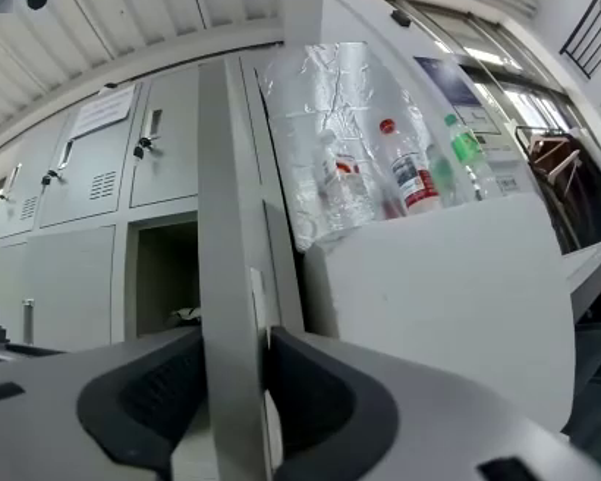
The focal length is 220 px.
Along the optical axis, what's the offset from point 304,188 to point 431,74?
=> Roughly 77.9 cm farther from the camera.
Estimate how far from the lens point 285,236 is.
=> About 35.2 cm.
Point 337,153 vs point 205,261: is the first one farther from the camera? Return a boolean.
=> True
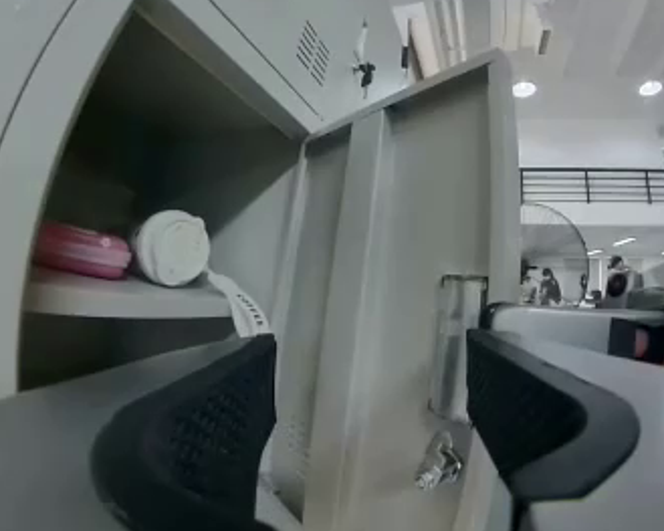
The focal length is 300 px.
Along the optical axis, what's the offset from point 564,315 to point 265,156?
=> Roughly 27.6 cm farther from the camera.
Estimate how far from the lens point 101,299 is.
=> About 22.1 cm.
Point 624,49 vs point 338,65: is the first one farther from the camera? Return a boolean.
=> True
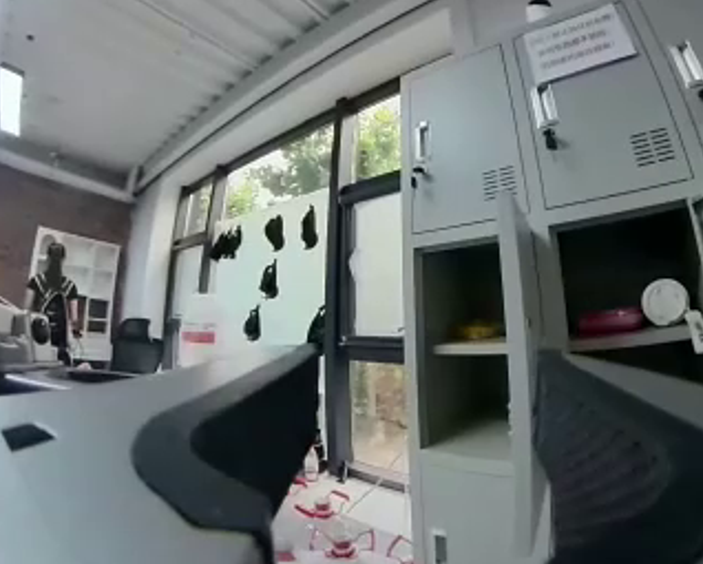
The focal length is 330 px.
Along the optical axis, what's the offset from point 436,253 to point 319,186?
=> Roughly 139.7 cm farther from the camera.
Estimate how far from the lens point 502,29 is.
=> About 99.1 cm.
Point 401,308 vs point 489,16: is the first one farther from the camera? Return a boolean.
=> True
